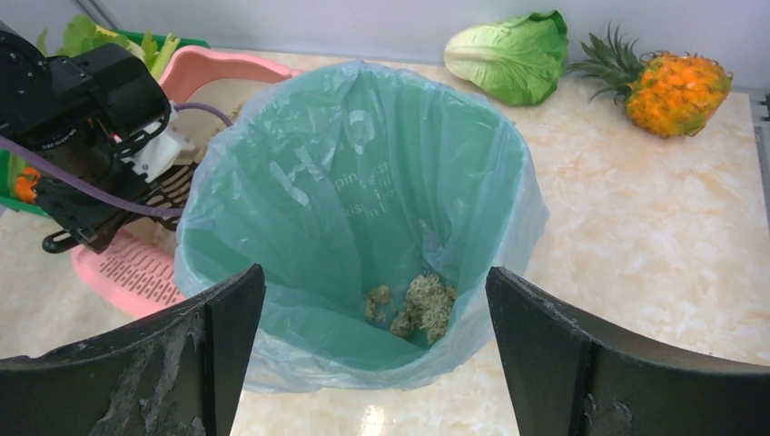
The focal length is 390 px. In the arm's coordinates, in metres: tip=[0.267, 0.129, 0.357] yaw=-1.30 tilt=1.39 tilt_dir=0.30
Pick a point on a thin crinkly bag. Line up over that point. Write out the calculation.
Thin crinkly bag: at (300, 182)
Going straight down, the gripper lands at: (407, 353)
Offset right in the picture ≈ -0.092 m
Offset up in the picture ≈ 0.150 m
Picture right, in the arm's axes = (cos(yaw), sin(yaw)) = (cos(-1.30), sin(-1.30)) = (0.267, -0.964)
Picture up, in the arm's axes = (-sin(yaw), cos(yaw)) = (0.964, 0.267)
Move = offset right × picture right + offset up × picture up = -0.092 × (0.267, -0.964) + 0.150 × (0.964, 0.267) = (0.120, 0.129) m
New position = tip + move = (0.267, 0.129) + (0.120, 0.129) = (0.387, 0.258) m
Distance to move = √(0.120² + 0.129²) = 0.176 m
Lined up before the move (within 0.02 m)? 0.176 ≥ 0.02, so no
